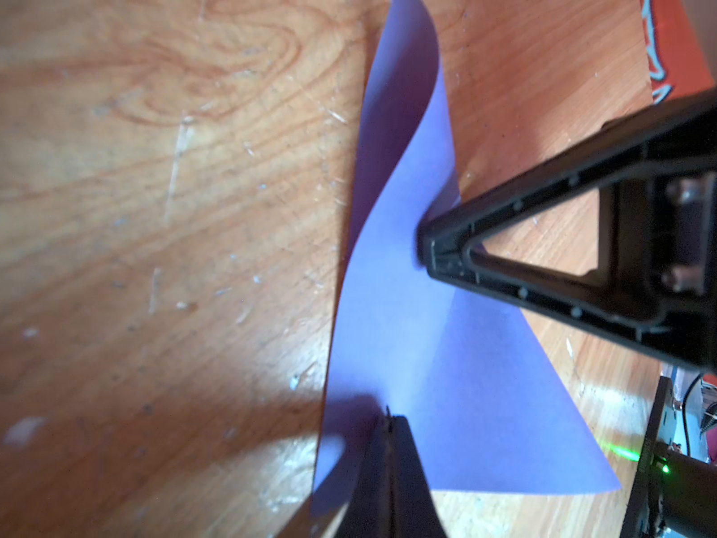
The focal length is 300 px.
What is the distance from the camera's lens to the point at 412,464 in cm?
7.3

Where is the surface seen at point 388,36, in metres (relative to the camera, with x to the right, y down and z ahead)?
(0.010, -0.071, 0.096)

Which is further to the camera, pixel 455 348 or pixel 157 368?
pixel 455 348

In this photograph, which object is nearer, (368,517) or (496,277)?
(368,517)

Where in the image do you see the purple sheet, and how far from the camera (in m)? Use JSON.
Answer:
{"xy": [420, 363], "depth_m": 0.105}

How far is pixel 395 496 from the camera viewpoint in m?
0.07

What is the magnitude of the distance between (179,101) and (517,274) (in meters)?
0.10

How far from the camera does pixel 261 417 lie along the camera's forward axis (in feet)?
0.25

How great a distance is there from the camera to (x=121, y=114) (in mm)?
63

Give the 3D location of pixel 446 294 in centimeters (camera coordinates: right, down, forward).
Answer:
(3.4, 0.9, 11.1)

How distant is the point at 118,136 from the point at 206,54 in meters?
0.03

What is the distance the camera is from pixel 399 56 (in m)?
0.10

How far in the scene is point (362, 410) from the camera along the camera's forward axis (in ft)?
0.30

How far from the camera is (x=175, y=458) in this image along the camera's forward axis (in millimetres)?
68

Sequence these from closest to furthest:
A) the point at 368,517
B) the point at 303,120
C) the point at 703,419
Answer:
the point at 368,517 < the point at 303,120 < the point at 703,419

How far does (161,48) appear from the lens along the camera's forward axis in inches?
2.60

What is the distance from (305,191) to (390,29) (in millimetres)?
61

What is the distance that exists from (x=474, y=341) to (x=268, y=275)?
3.30 inches
